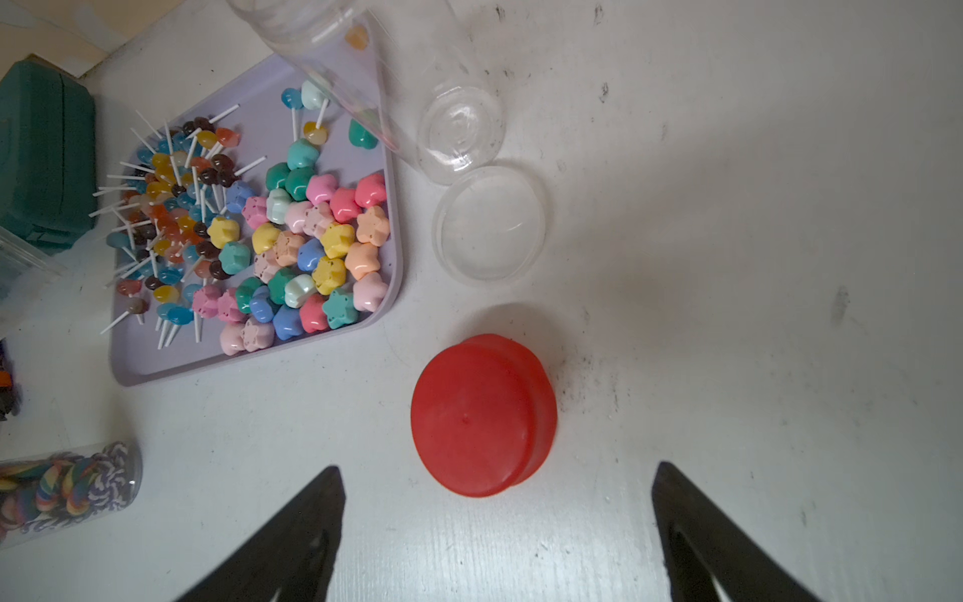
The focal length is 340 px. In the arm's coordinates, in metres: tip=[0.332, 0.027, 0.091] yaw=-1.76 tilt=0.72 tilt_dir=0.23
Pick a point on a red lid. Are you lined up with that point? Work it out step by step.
Red lid: at (482, 414)
Spot straight below the gripper: (534, 443)
Gap right in the image ≈ -0.023 m
Gap up in the image ≈ 0.011 m
Image right, in the arm's axes = (cos(yaw), sin(yaw)) = (cos(-1.76), sin(-1.76)) = (-0.188, -0.982)
Image up, in the arm's axes = (-sin(yaw), cos(yaw)) = (0.982, -0.188)
Move = gap right × image right + gap up × image up = -0.023 × (-0.188, -0.982) + 0.011 × (0.982, -0.188) = (0.015, 0.021) m
Target = tip + move = (0.332, 0.027) + (0.015, 0.021) = (0.347, 0.048) m
Distance to move = √(0.015² + 0.021²) = 0.026 m
Lined up (within 0.02 m)? 0.026 ≥ 0.02, so no
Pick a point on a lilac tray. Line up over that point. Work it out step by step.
Lilac tray: at (171, 360)
Spot straight below the gripper: (534, 443)
Gap right in the image ≈ -0.317 m
Gap up in the image ≈ 0.033 m
Image right, in the arm's axes = (cos(yaw), sin(yaw)) = (cos(-1.76), sin(-1.76)) = (-0.188, -0.982)
Image up, in the arm's axes = (-sin(yaw), cos(yaw)) = (0.982, -0.188)
Move = gap right × image right + gap up × image up = -0.317 × (-0.188, -0.982) + 0.033 × (0.982, -0.188) = (0.092, 0.305) m
Target = tip + move = (0.332, 0.027) + (0.092, 0.305) = (0.424, 0.332) m
Distance to move = √(0.092² + 0.305²) = 0.319 m
Already lined up (within 0.02 m)? 0.319 ≥ 0.02, so no
